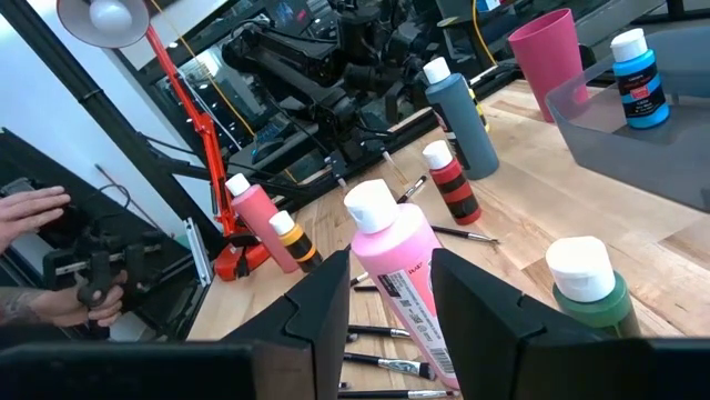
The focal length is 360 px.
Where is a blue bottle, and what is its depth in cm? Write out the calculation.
Position in the image: (647, 110)
Edge pixels: (625, 32), (651, 126)
Size in pixels = √((651 − 625)² + (126 − 32)²) = 98 px
Physical size ≈ 10.5 cm
Distance = focal length × physical size ÷ size in pixels = 360 × 10.5 ÷ 98 = 38.6 cm
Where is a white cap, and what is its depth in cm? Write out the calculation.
Position in the image: (575, 256)
Edge pixels: (571, 238), (590, 301)
Size in pixels = √((590 − 571)² + (301 − 238)²) = 66 px
Physical size ≈ 3.2 cm
Distance = focal length × physical size ÷ size in pixels = 360 × 3.2 ÷ 66 = 17.5 cm
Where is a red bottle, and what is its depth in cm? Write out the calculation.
Position in the image: (445, 167)
Edge pixels: (432, 142), (472, 223)
Size in pixels = √((472 − 432)² + (223 − 142)²) = 90 px
Physical size ≈ 10.6 cm
Distance = focal length × physical size ÷ size in pixels = 360 × 10.6 ÷ 90 = 42.4 cm
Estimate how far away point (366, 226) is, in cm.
20.9
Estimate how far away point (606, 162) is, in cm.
35.6
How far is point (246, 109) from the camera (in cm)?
367.1
